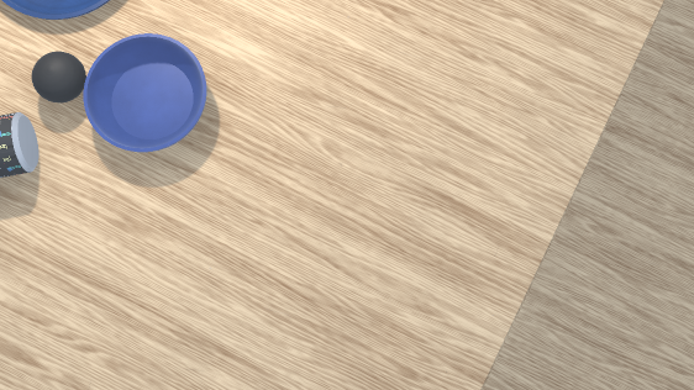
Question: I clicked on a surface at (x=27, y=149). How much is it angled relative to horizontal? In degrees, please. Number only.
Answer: 90

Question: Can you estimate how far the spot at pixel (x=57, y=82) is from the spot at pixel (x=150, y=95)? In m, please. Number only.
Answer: 0.100

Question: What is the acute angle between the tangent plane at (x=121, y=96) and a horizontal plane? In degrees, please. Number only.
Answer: 0

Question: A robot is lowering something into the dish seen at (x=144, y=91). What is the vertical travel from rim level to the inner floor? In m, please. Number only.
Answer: 0.033

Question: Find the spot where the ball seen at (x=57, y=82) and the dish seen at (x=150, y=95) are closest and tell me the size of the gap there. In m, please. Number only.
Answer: 0.005

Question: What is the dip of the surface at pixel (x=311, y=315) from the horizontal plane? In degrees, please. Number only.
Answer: 0

